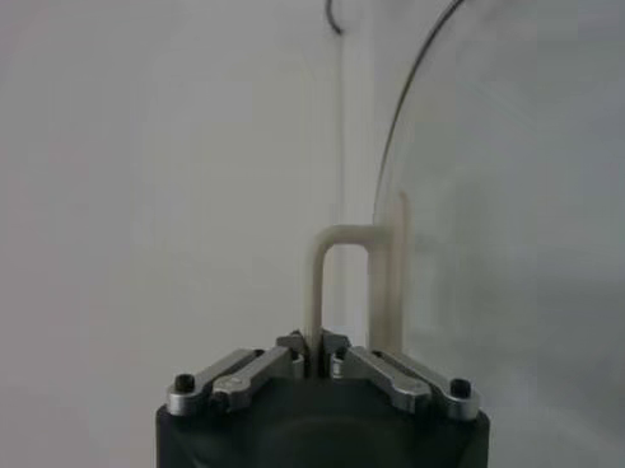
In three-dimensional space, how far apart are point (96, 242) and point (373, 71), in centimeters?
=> About 38.9 cm.
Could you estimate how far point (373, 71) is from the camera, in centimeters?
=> About 41.8 cm.
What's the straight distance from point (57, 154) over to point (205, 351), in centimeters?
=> About 31.7 cm.
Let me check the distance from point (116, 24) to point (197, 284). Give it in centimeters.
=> About 36.2 cm.
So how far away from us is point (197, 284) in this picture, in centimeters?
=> About 52.6 cm.
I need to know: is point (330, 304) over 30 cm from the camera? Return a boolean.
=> True
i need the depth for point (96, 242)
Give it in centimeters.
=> About 51.9 cm.
